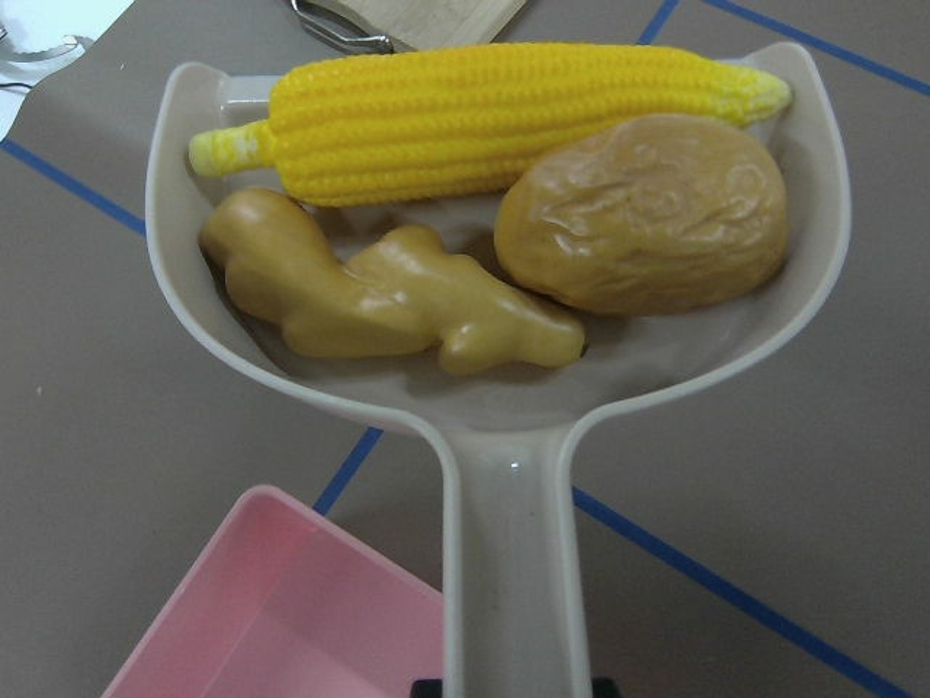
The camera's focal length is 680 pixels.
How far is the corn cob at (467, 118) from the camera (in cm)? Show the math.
Physical span ≈ 18.7 cm
Edge pixels: (191, 147), (788, 86)
Apparent span = √((788 − 191)² + (147 − 86)²) = 600 px
Depth = focal length × physical span ÷ apparent span = 680 × 18.7 ÷ 600 = 21.2 cm
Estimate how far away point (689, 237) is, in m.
0.185
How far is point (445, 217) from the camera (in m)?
0.223
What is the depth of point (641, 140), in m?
0.189
